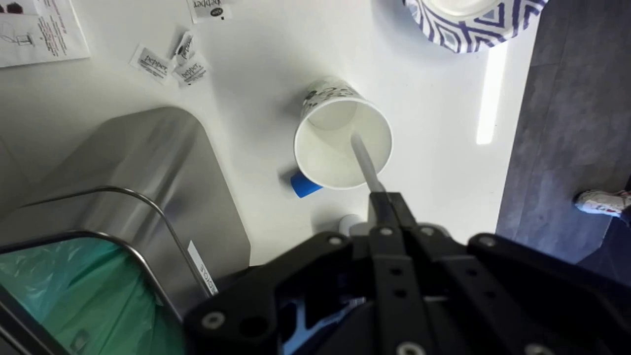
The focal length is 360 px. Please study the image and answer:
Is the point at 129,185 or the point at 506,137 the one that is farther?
the point at 506,137

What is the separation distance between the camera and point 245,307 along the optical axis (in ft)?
0.29

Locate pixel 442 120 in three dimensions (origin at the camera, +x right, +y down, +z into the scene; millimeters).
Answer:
(150, -72, 439)

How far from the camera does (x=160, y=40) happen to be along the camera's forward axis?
0.37 m

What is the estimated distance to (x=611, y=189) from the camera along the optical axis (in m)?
1.75

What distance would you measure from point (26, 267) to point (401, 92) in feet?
1.25

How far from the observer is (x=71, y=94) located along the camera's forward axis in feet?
1.28

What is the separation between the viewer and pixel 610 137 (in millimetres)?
1602

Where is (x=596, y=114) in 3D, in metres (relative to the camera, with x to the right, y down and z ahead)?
(1.175, -0.275, 1.534)

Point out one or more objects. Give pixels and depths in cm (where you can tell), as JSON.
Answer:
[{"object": "straw", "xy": [363, 158]}, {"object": "cup", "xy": [320, 153], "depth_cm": 37.5}]

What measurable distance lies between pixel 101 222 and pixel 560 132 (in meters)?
1.79

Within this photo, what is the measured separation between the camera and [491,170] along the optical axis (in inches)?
19.02

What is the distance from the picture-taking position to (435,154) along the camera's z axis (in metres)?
0.46

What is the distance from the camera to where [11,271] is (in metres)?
0.25

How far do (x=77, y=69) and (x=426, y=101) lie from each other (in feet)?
1.25

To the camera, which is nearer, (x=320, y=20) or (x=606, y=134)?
(x=320, y=20)

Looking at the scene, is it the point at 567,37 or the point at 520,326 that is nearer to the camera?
the point at 520,326

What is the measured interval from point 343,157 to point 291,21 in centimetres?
14.9
